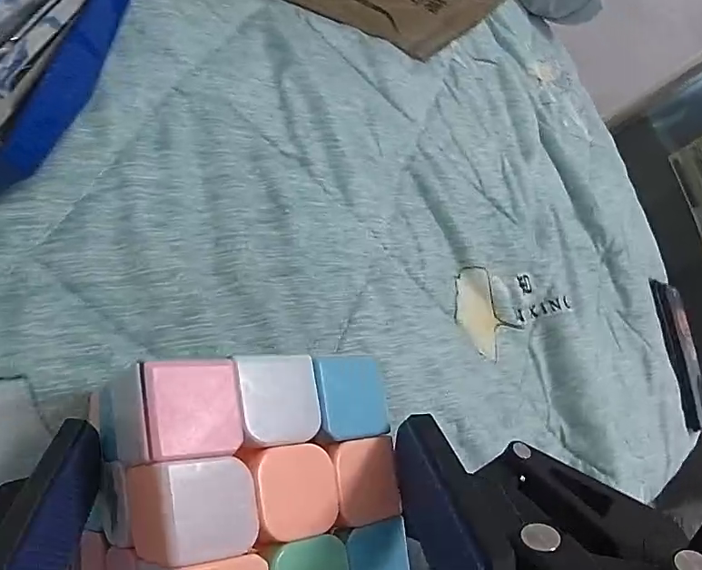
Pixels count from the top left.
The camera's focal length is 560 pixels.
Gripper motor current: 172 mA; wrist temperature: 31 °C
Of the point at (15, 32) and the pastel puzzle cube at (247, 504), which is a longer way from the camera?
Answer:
the point at (15, 32)
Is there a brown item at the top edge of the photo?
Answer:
Yes, part of a brown item shows at the top edge.
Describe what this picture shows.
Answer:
A gripper with dark jaws is around a pastel-coloured puzzle cube above a pale blue-green quilted cloth, with a few other items around the edges.
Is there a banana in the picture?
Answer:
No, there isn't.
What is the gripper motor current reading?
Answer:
The gripper motor current is 172 mA.
